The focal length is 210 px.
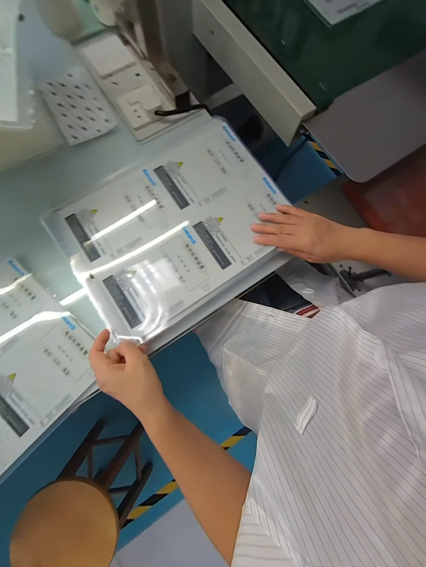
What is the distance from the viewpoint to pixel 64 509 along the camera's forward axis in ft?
2.180

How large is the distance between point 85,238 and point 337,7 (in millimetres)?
825

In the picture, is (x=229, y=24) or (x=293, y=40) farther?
(x=293, y=40)

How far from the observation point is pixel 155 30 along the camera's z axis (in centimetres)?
41.1

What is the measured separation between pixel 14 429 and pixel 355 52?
4.244 feet

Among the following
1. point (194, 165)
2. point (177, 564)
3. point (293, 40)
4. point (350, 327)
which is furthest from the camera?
point (177, 564)

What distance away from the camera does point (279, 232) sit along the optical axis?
359 millimetres

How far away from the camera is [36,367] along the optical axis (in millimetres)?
347

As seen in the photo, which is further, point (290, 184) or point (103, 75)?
point (290, 184)

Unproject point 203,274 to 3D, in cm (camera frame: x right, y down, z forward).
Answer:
(-1.6, -1.5, 36.4)

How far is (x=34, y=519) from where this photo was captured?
0.637 metres

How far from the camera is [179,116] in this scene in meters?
0.457

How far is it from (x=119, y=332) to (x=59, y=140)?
399mm

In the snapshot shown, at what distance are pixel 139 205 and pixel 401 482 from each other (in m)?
0.447

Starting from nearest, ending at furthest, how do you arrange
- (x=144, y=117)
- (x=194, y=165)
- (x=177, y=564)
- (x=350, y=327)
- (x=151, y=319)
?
(x=350, y=327)
(x=151, y=319)
(x=194, y=165)
(x=144, y=117)
(x=177, y=564)

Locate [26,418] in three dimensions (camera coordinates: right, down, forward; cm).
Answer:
(-30.2, 21.9, 33.8)

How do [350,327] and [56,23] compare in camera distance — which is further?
[56,23]

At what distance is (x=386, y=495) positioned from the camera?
0.433 ft

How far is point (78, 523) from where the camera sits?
2.139 ft

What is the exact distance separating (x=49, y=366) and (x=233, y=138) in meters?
0.533

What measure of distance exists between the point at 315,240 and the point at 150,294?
285 mm

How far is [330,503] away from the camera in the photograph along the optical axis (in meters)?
0.141

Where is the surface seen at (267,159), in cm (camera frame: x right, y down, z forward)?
(35.0, -79.8, 134.2)
